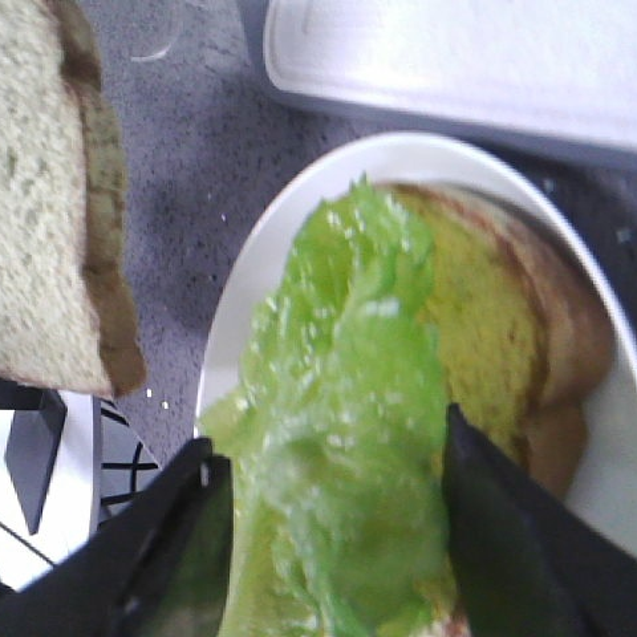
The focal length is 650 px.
direction to move the plate near (x=623, y=490) to reach the bread near (x=15, y=292), left or right: left
The bread near (x=15, y=292) is the target; the vertical direction the plate near (x=623, y=490) needs to travel in the image is up.
Pushing the plate near (x=623, y=490) to the bread near (x=15, y=292) moves it, in depth from the camera, farther
